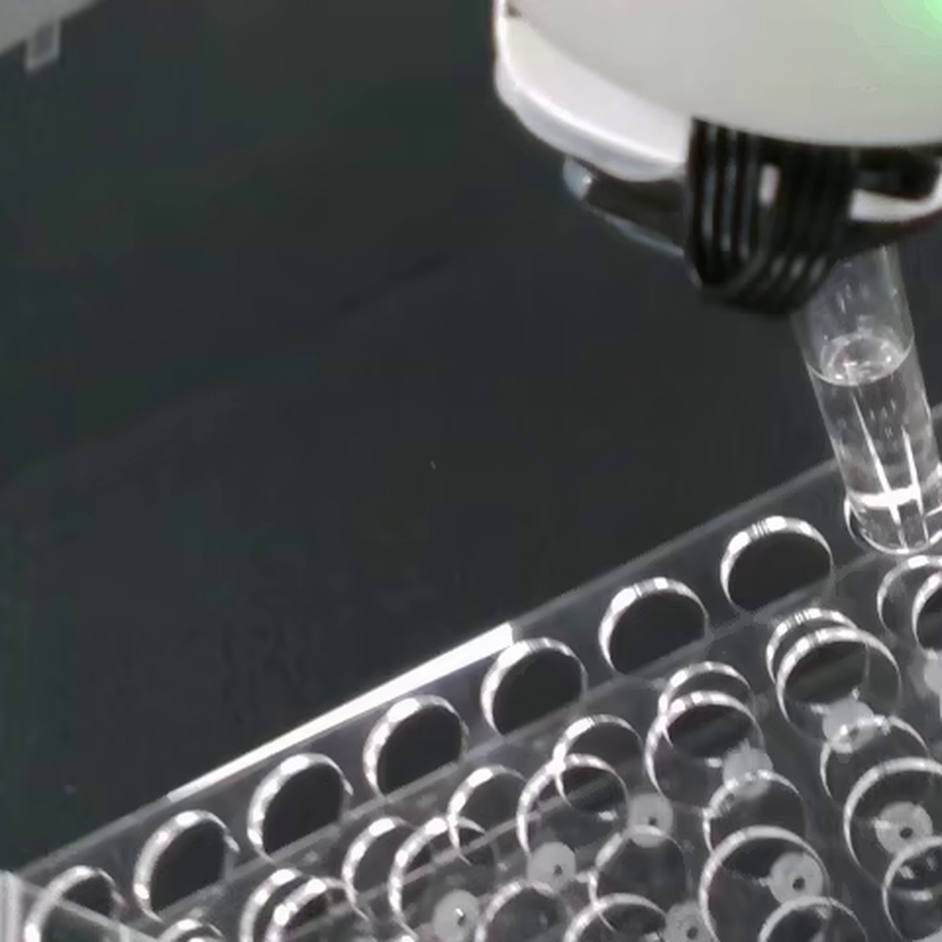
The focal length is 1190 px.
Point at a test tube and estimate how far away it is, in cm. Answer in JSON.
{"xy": [870, 401], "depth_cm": 18.1}
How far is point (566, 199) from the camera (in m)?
0.402
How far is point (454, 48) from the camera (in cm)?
48.0
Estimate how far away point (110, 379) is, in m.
0.435
